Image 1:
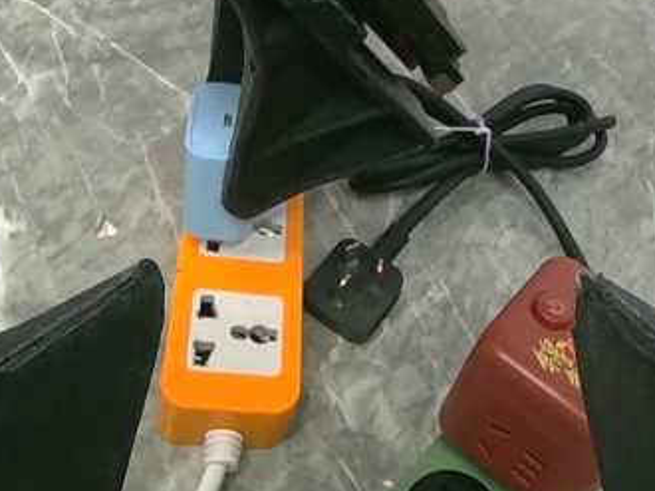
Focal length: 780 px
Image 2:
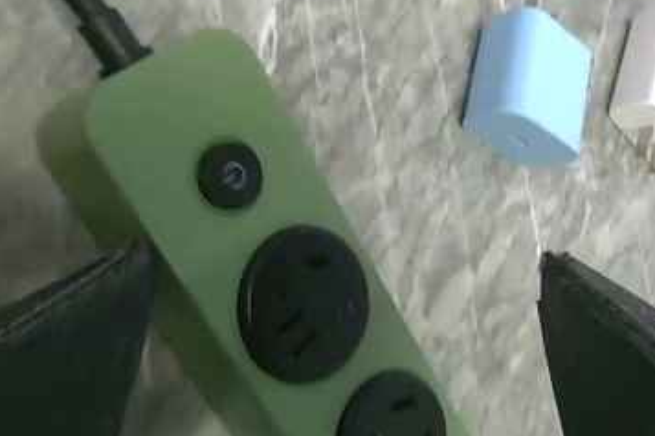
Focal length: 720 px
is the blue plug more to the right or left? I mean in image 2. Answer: Right
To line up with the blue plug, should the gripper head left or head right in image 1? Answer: Left
